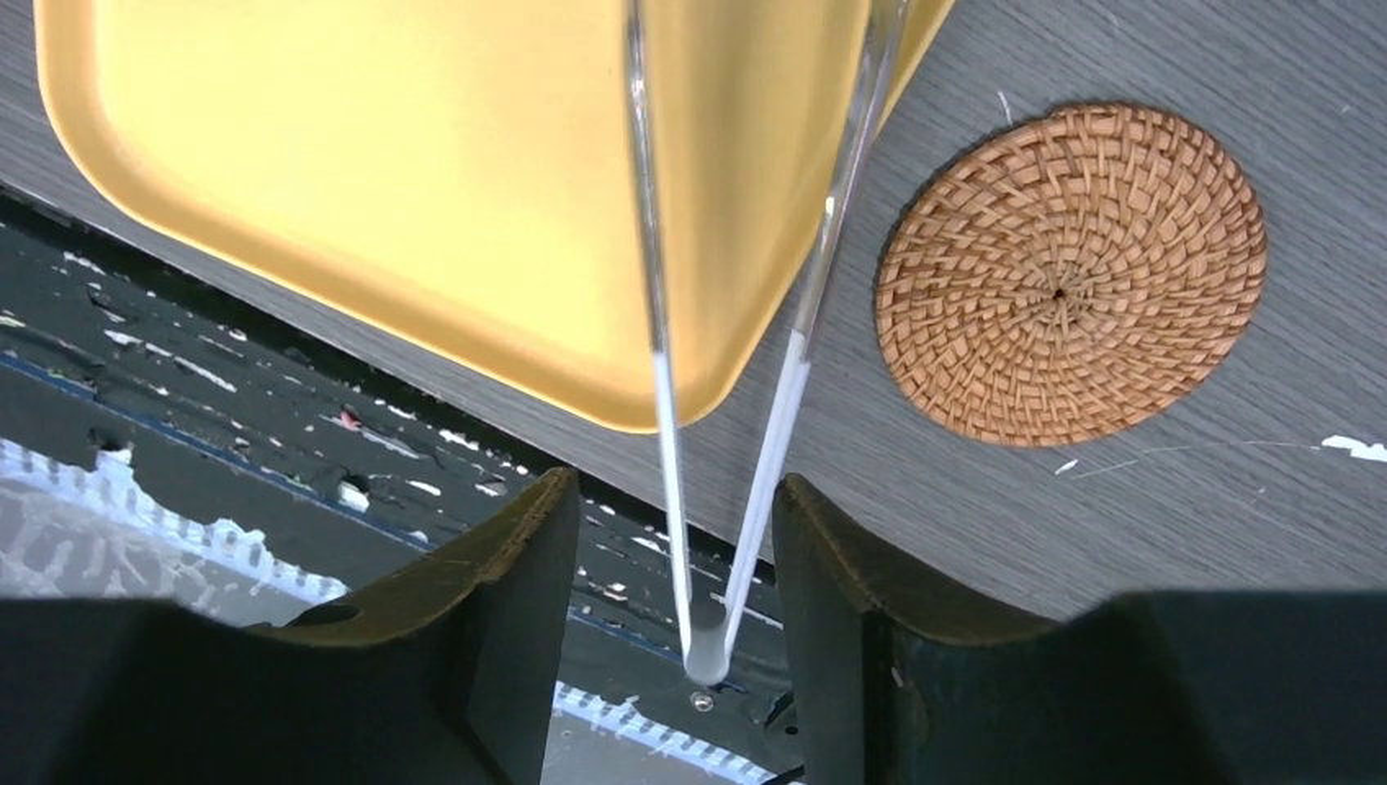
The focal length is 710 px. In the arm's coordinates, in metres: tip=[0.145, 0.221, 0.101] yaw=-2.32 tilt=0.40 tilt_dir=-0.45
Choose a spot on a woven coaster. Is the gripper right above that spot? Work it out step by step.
Woven coaster: at (1077, 260)
Spot straight below the gripper: (709, 324)
Gap right in the picture ≈ 0.106 m
Gap up in the picture ≈ 0.027 m
Picture right, in the arm's axes = (cos(yaw), sin(yaw)) = (cos(-2.32), sin(-2.32)) = (-0.681, -0.732)
Picture up, in the arm's axes = (-sin(yaw), cos(yaw)) = (0.732, -0.681)
Move = gap right · picture right + gap up · picture up = 0.106 · (-0.681, -0.732) + 0.027 · (0.732, -0.681) = (-0.052, -0.096) m
Target = tip + move = (0.145, 0.221) + (-0.052, -0.096) = (0.093, 0.125) m
Distance to move = √((-0.052)² + (-0.096)²) = 0.109 m
Lined up (within 0.02 m)? 0.109 ≥ 0.02, so no
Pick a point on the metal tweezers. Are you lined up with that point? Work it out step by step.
Metal tweezers: at (705, 641)
Spot straight below the gripper: (709, 324)
Gap right in the picture ≈ 0.000 m
Gap up in the picture ≈ -0.150 m
Picture right, in the arm's axes = (cos(yaw), sin(yaw)) = (cos(-2.32), sin(-2.32)) = (-0.681, -0.732)
Picture up, in the arm's axes = (-sin(yaw), cos(yaw)) = (0.732, -0.681)
Move = gap right · picture right + gap up · picture up = 0.000 · (-0.681, -0.732) + (-0.150) · (0.732, -0.681) = (-0.110, 0.102) m
Target = tip + move = (0.145, 0.221) + (-0.110, 0.102) = (0.035, 0.323) m
Distance to move = √((-0.110)² + 0.102²) = 0.150 m
Lined up (within 0.02 m)? 0.150 ≥ 0.02, so no
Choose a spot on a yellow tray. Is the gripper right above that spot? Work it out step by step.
Yellow tray: at (363, 143)
Spot straight below the gripper: (709, 324)
Gap right in the picture ≈ -0.106 m
Gap up in the picture ≈ 0.055 m
Picture right, in the arm's axes = (cos(yaw), sin(yaw)) = (cos(-2.32), sin(-2.32)) = (-0.681, -0.732)
Picture up, in the arm's axes = (-sin(yaw), cos(yaw)) = (0.732, -0.681)
Move = gap right · picture right + gap up · picture up = -0.106 · (-0.681, -0.732) + 0.055 · (0.732, -0.681) = (0.112, 0.040) m
Target = tip + move = (0.145, 0.221) + (0.112, 0.040) = (0.257, 0.261) m
Distance to move = √(0.112² + 0.040²) = 0.119 m
Lined up (within 0.02 m)? 0.119 ≥ 0.02, so no
